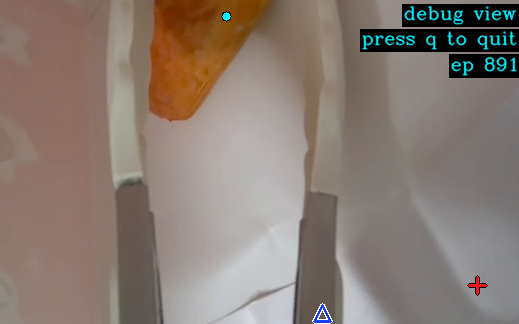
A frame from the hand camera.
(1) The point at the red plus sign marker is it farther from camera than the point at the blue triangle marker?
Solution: Yes
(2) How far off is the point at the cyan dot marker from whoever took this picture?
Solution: Roughly 152mm from the viewpoint.
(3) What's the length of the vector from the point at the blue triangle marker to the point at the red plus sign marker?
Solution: They're about 76mm apart.
